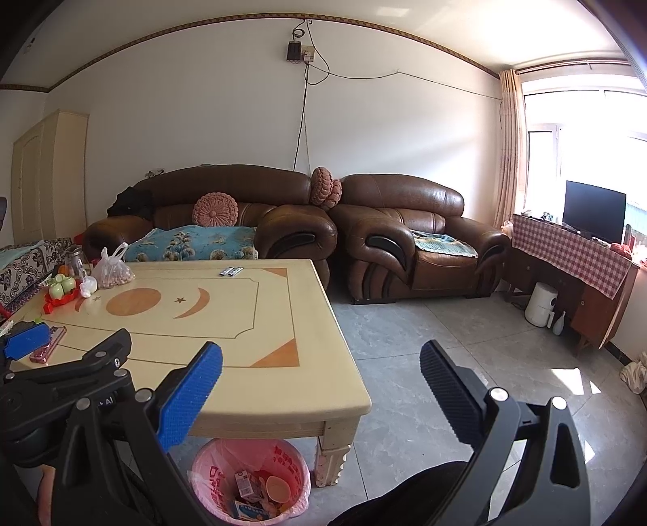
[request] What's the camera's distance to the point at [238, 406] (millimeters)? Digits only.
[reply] 360
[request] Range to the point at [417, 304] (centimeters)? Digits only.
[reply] 171.9
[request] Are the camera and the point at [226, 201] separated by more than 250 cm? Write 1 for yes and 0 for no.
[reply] 0
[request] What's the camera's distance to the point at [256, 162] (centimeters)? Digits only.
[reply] 202.1
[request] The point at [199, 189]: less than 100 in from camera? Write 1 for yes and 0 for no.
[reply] 1
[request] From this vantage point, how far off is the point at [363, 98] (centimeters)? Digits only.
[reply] 192.8
